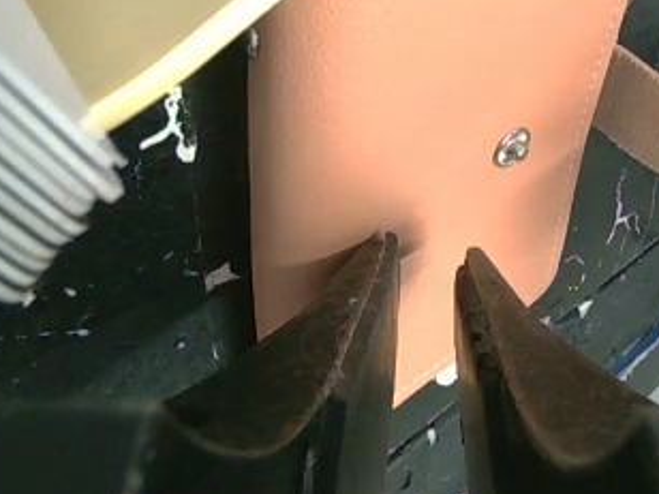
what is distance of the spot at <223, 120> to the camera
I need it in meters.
0.129 m
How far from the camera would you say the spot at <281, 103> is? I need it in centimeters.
11.5 cm
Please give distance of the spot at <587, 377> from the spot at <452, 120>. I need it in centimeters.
6.2 cm
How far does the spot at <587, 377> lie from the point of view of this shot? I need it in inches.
3.4 in
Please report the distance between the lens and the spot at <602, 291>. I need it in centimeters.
28.8 cm
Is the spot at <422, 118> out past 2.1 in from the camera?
yes
